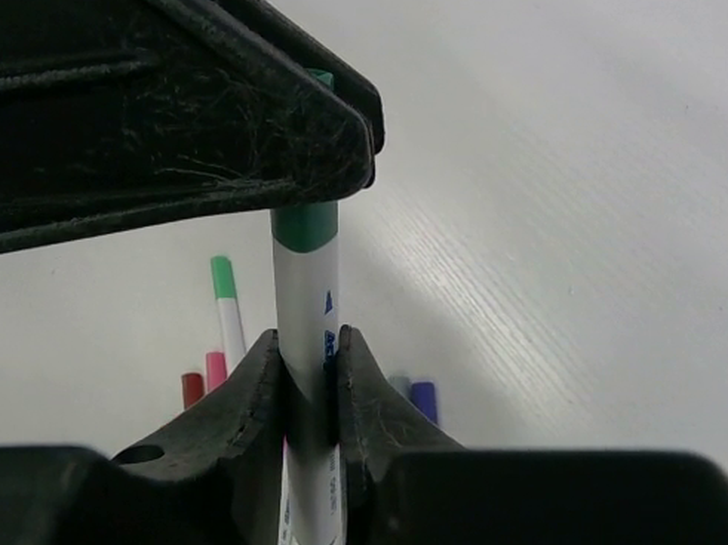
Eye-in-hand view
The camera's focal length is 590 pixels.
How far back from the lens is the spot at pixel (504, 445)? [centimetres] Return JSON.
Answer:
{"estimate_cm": 29.7}
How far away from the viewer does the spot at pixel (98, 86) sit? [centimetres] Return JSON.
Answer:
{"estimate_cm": 8.5}
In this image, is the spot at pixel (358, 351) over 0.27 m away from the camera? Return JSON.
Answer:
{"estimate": false}
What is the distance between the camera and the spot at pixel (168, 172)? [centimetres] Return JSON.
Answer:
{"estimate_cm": 9.2}
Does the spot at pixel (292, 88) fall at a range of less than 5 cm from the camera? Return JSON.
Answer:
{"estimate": false}
